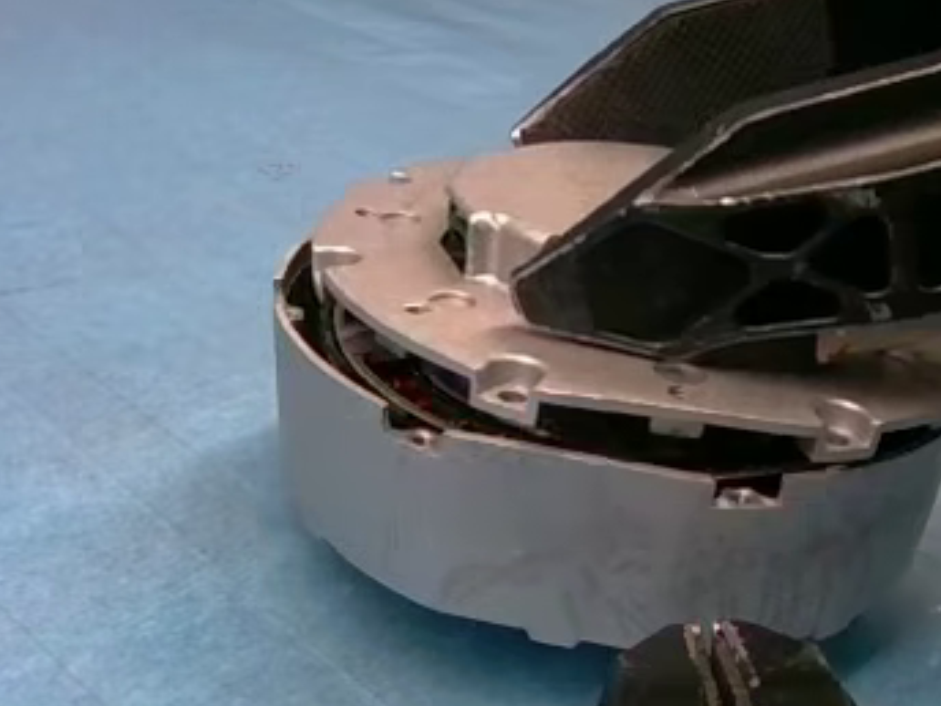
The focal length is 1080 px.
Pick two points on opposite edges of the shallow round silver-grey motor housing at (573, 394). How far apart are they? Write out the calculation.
Real size ≈ 8.9 cm
Edge pixels: (293, 255), (908, 560)
Size in pixels = √((908 − 293)² + (560 − 255)²) = 686 px
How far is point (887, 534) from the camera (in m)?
0.130
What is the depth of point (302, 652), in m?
0.137
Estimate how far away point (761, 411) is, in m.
0.114
